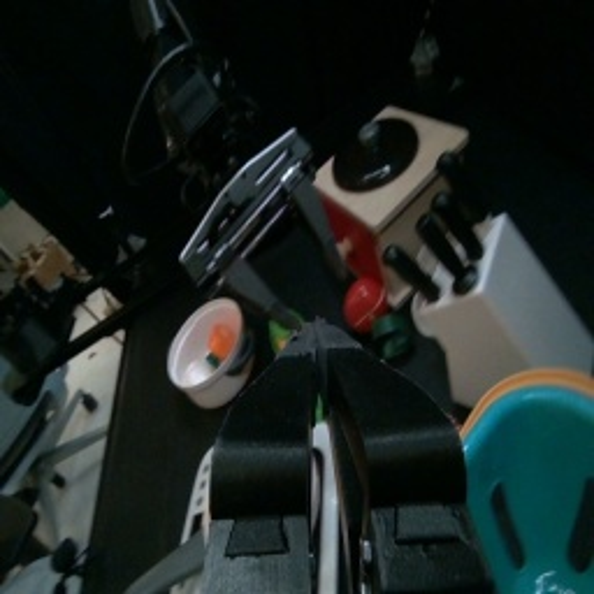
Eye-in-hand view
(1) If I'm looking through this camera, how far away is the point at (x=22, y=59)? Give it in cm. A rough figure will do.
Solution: 66 centimetres.
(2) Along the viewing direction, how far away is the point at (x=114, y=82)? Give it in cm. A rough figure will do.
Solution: 72 centimetres.
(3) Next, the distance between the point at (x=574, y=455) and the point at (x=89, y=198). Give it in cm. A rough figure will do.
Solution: 88 centimetres.
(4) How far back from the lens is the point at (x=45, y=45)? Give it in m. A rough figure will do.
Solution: 0.66 metres.
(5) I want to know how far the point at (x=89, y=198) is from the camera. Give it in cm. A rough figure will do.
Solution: 79 centimetres.
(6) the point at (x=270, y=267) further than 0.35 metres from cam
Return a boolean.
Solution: True
